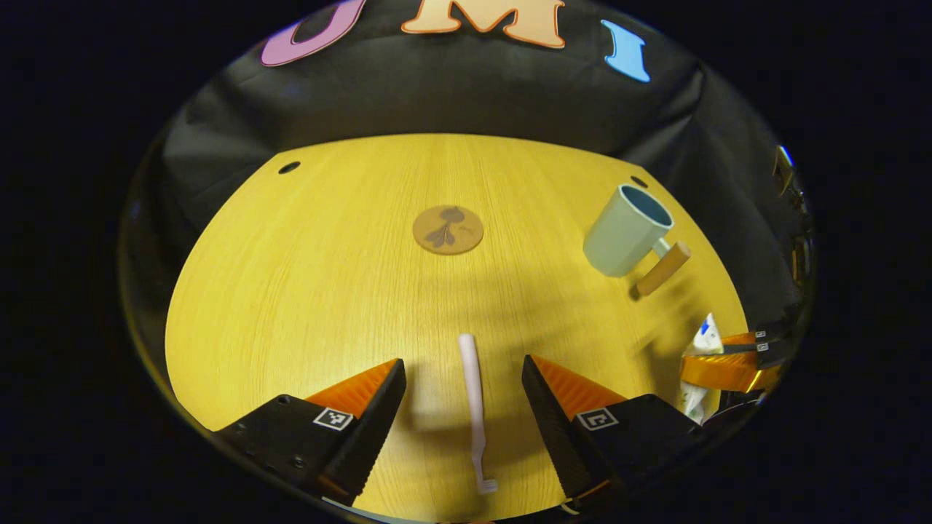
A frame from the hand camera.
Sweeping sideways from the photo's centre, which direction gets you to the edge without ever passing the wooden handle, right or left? left
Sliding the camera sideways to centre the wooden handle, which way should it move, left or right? right
